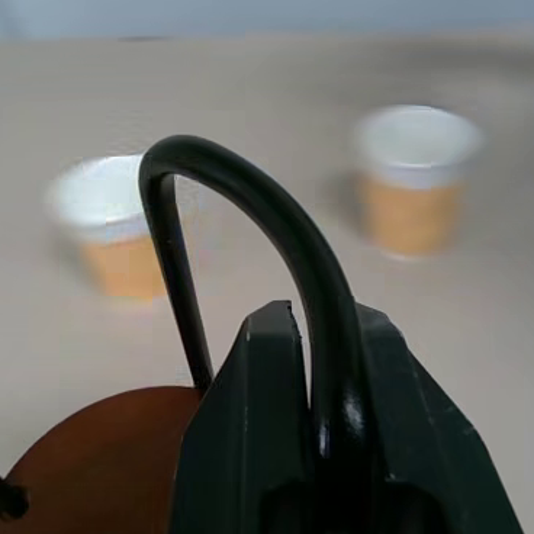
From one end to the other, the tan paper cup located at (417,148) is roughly 10 centimeters.
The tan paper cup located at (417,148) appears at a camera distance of 36 centimeters.
